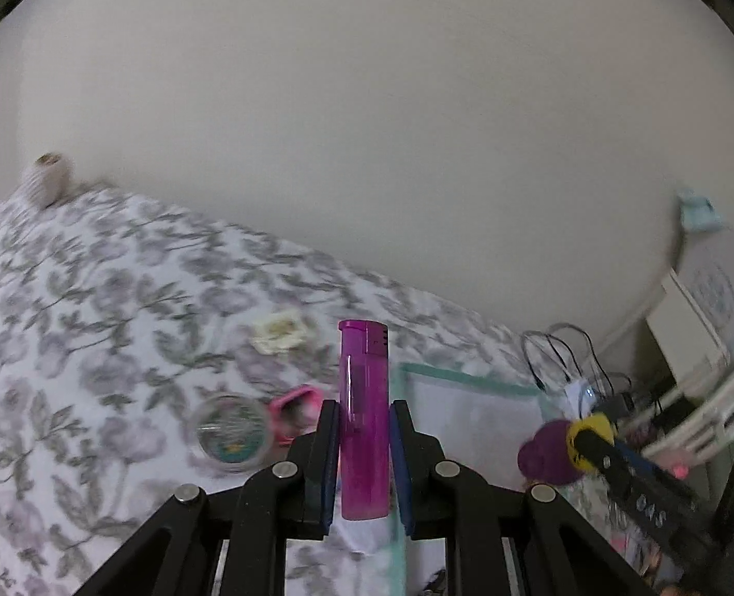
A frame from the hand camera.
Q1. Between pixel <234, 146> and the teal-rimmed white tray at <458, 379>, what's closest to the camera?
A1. the teal-rimmed white tray at <458, 379>

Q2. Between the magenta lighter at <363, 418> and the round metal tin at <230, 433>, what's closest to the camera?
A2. the magenta lighter

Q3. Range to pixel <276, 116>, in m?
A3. 0.384 m

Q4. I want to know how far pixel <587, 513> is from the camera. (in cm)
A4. 28.5 cm

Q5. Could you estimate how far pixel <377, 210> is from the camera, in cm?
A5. 45.7 cm

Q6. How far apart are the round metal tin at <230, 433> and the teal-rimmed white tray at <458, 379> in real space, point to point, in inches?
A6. 10.1 in

